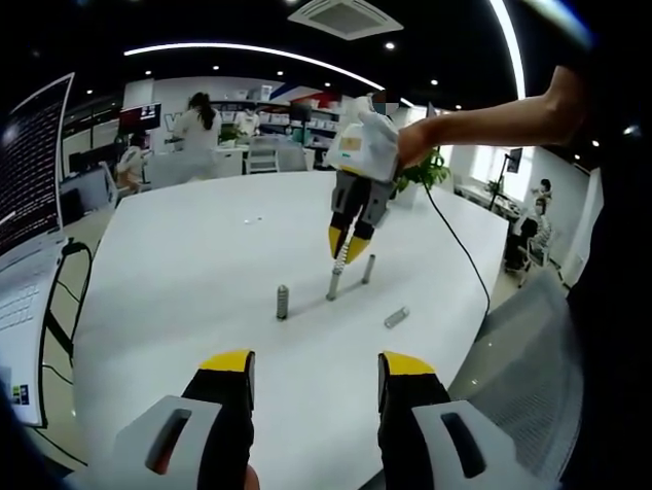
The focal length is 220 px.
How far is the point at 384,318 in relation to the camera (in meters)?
0.33

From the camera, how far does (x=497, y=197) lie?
97.05 inches

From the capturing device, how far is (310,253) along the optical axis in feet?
1.53

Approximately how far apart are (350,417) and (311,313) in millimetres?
167

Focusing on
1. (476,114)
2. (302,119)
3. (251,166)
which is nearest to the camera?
(476,114)

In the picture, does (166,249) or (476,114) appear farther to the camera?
(166,249)

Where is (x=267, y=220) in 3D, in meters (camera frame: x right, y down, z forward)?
(-0.161, -0.068, 0.588)

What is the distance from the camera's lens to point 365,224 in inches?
11.13

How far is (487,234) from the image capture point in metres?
0.86

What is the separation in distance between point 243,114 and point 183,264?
3.99m

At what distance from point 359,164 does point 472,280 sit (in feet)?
1.50

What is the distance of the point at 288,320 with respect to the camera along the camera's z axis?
0.30 m

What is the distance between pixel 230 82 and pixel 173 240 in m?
5.78

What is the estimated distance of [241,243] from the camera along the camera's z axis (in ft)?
1.52

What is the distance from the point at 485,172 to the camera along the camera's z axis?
3952 mm

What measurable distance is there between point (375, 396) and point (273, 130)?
5.84 metres

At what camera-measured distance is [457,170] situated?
448.0 cm

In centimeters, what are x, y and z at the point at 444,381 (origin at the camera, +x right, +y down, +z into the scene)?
(16.5, 18.4, 22.3)

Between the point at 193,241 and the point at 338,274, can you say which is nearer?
the point at 338,274

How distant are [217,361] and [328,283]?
0.31 meters

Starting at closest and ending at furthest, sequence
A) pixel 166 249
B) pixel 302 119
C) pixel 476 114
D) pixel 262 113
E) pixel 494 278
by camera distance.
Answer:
pixel 476 114 < pixel 166 249 < pixel 494 278 < pixel 302 119 < pixel 262 113

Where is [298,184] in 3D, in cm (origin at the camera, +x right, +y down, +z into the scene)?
(-12.8, -28.5, 99.7)
